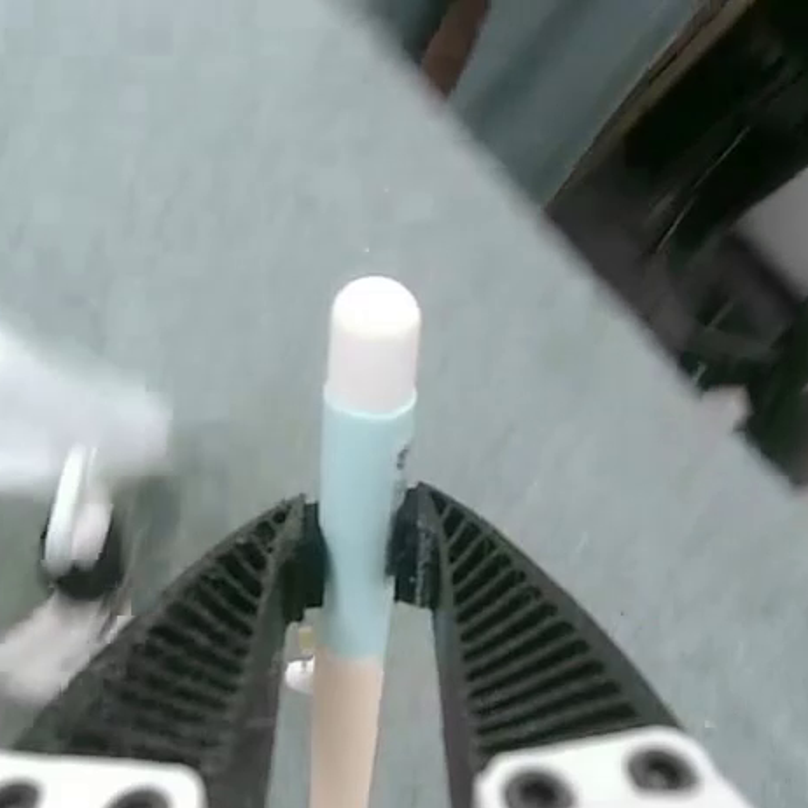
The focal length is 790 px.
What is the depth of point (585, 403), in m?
0.480
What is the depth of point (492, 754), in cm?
8.4
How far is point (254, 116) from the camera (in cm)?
45.8
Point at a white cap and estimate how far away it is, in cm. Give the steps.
Position in the image: (375, 343)
Edge pixels: (369, 415), (378, 277)
Apparent size = √((378 − 369)² + (415 − 277)²) = 138 px
True size ≈ 2.0 cm
Depth = focal length × true size / apparent size = 790 × 2.0 / 138 = 11.4 cm
